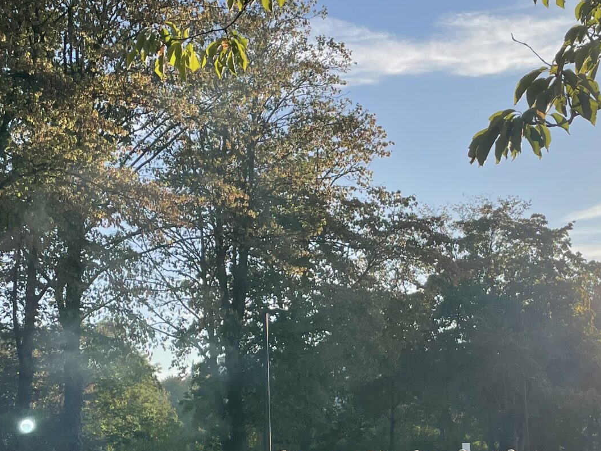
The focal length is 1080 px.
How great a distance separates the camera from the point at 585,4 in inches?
204

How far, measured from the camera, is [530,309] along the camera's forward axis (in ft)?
162

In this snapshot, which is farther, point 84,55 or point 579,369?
point 579,369

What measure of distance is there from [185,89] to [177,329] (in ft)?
23.1

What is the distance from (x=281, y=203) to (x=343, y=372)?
6183mm

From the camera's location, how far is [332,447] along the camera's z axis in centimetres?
4045

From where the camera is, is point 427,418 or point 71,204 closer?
point 71,204

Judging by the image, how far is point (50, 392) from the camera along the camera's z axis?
28623 mm

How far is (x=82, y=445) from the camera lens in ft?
95.9

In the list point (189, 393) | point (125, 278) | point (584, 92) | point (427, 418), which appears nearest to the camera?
point (584, 92)

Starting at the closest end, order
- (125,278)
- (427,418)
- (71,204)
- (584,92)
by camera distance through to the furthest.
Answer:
(584,92) → (71,204) → (125,278) → (427,418)

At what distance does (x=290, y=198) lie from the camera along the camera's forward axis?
3321cm

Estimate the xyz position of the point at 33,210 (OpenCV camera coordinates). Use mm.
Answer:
(-4915, -249, 20673)

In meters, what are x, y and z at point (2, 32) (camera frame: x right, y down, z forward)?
(-5.62, -3.62, 21.55)

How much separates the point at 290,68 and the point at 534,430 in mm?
27261

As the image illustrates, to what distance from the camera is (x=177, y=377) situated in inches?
1503

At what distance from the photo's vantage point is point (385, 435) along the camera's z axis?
1854 inches

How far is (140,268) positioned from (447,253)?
17.7m

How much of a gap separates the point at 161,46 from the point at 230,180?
2539 centimetres

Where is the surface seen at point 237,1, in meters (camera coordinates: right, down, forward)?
(-0.26, -0.95, 4.79)

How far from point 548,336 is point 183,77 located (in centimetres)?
4572

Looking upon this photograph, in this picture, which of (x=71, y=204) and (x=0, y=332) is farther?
(x=0, y=332)

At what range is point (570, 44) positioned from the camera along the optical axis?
15.5 feet
